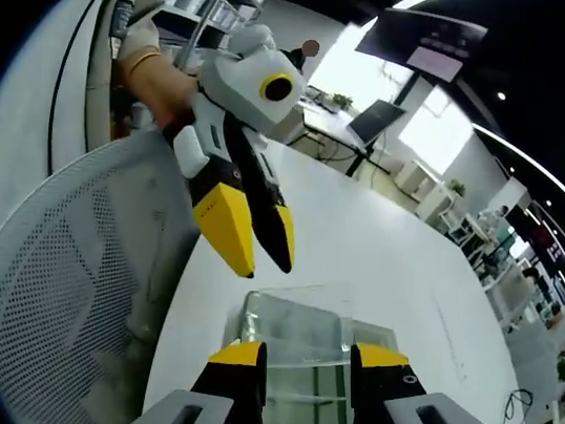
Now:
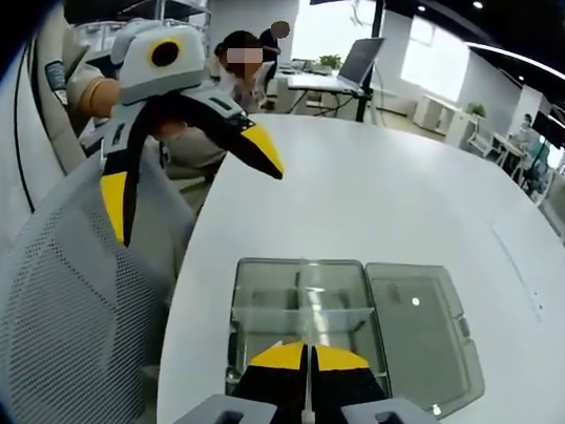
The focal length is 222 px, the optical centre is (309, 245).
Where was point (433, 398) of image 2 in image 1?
hidden
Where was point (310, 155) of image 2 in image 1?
[305, 202]
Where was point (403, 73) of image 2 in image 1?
[402, 134]
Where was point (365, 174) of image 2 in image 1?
[347, 235]
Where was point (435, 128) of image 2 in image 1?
[412, 193]
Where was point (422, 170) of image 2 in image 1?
[393, 242]
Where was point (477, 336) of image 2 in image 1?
hidden
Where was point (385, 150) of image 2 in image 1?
[367, 214]
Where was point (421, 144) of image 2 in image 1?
[398, 215]
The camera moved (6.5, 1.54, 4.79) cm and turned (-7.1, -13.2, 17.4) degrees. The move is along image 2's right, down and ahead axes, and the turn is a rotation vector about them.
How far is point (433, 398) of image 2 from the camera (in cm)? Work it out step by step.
Same point in image 1: hidden, so can't triangulate
Estimated depth ≈ 13.5 cm
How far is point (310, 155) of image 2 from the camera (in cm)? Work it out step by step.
Same point in image 1: (305, 202)
Lens distortion: small
With the camera's turn undone = (305, 202) rotated by (7.1, 13.2, -17.4) degrees = (339, 167)
Shift in x = 339 − 310 = 29 px
Pixels from centre = 339 − 309 = 30 px
Depth = (focal length × move right − pixels from centre × move ahead) / shift = (222 × 6.5 − 30 × 4.79) / 29 = (1443 − 143.7) / 29 = 1299.3 / 29 = 44.8 cm
